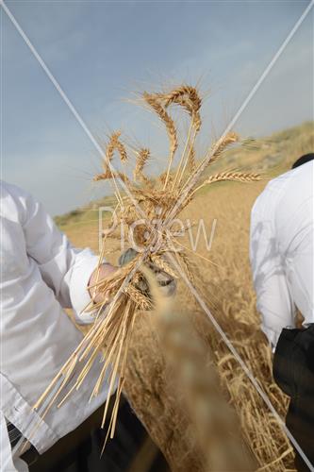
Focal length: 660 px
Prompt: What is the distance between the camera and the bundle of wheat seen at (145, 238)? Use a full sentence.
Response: Measured from the camera, the bundle of wheat seen at (145, 238) is 115.3 centimeters away.

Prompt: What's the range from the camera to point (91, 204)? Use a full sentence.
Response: From the viewpoint of this photo, point (91, 204) is 127.0 centimeters away.

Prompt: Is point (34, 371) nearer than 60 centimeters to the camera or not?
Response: no

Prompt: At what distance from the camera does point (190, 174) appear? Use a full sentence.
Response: The camera is separated from point (190, 174) by 115.8 centimeters.

